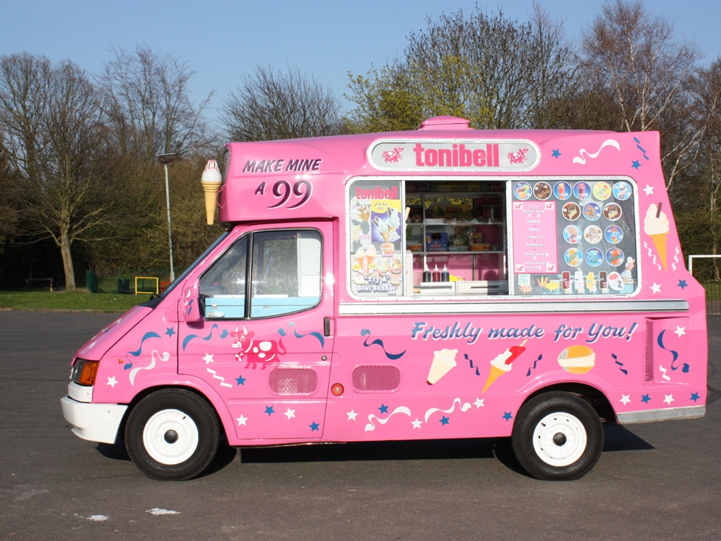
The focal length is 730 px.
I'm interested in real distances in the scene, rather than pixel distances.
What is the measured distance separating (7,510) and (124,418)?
107cm

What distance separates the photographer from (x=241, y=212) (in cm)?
606

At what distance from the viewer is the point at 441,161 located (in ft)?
20.0

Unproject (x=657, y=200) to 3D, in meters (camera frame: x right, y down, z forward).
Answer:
(2.53, -0.59, 6.17)

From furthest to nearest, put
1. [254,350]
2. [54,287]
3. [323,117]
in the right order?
[54,287] > [323,117] > [254,350]

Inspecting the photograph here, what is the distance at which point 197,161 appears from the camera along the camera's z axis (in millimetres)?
43182

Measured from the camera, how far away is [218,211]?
6739mm

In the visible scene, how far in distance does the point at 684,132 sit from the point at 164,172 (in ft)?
90.8

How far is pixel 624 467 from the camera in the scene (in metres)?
6.39

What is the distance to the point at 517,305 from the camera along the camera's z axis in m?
5.97

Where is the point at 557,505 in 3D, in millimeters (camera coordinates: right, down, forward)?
(1454, 1738, 5354)

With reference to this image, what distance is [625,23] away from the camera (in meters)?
30.5

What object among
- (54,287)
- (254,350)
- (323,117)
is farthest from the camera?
(54,287)

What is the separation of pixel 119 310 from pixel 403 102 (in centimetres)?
1243

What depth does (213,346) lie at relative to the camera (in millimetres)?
5854

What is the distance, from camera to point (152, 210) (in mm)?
40894

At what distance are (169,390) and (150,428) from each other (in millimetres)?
331

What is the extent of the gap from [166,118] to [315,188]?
45.4m

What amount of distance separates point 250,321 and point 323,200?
1159 millimetres

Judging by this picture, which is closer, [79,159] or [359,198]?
[359,198]

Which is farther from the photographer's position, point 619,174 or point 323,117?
point 323,117

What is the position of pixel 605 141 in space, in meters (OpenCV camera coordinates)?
(2.09, -1.10, 6.19)

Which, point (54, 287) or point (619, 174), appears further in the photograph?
point (54, 287)
